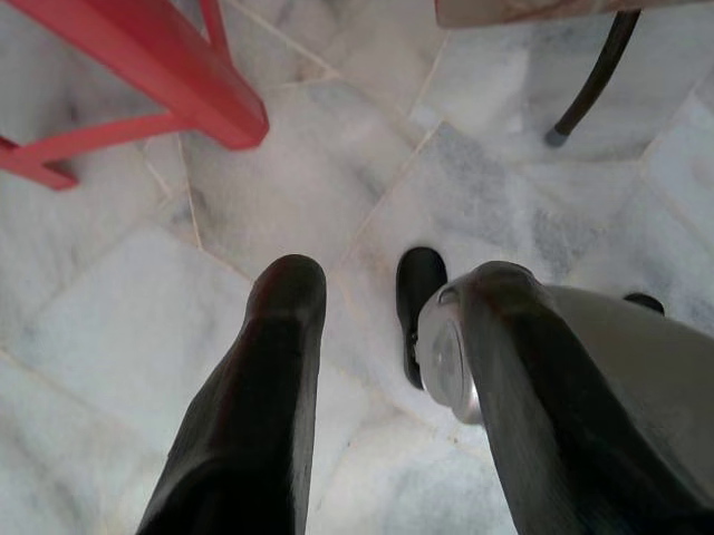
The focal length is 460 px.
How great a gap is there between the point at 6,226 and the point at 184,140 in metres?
0.299

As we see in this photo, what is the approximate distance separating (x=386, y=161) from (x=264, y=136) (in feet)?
0.578

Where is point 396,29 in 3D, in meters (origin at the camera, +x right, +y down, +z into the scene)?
(0.052, -0.330, 0.624)

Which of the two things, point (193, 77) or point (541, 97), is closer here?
point (193, 77)

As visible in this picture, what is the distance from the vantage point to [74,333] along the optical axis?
26.21 inches

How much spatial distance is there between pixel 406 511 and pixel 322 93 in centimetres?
61.1

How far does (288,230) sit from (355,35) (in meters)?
0.289

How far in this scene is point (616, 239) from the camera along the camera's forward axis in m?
0.625

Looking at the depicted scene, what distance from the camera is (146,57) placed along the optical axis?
38.4 centimetres

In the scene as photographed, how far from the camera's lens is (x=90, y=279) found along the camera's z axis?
66.1cm

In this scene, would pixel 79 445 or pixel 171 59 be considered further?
pixel 79 445

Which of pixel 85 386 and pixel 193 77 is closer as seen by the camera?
pixel 193 77

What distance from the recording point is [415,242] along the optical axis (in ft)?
2.093

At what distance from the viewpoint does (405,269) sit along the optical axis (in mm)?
627

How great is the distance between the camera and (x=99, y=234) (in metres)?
0.656

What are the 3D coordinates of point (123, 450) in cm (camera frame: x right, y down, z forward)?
(-35.3, 27.6, 67.1)

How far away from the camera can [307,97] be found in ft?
2.086

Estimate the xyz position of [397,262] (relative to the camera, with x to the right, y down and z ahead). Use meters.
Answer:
(0.054, -0.006, 0.640)

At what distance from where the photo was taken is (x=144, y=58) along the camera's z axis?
0.383m

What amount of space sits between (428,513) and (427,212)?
1.423 feet

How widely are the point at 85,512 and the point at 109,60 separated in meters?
0.660
